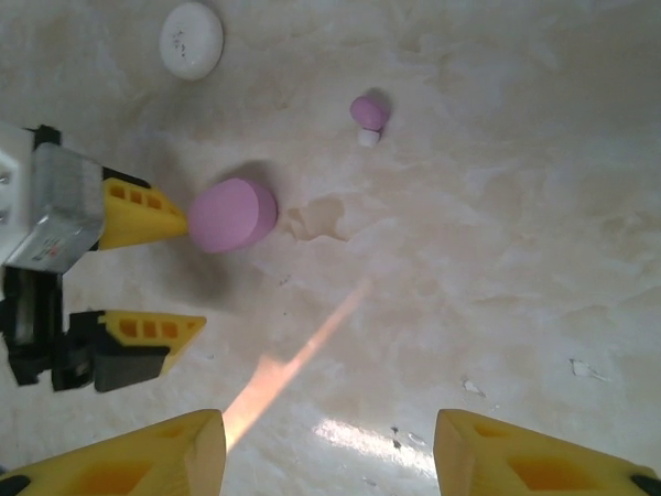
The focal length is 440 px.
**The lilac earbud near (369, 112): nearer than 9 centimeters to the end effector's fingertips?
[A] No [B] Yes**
A

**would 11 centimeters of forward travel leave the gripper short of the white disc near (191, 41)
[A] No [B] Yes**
B

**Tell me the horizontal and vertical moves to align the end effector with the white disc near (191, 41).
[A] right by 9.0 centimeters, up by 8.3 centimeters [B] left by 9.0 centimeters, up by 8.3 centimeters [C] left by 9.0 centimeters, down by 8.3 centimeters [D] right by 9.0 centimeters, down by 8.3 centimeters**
B

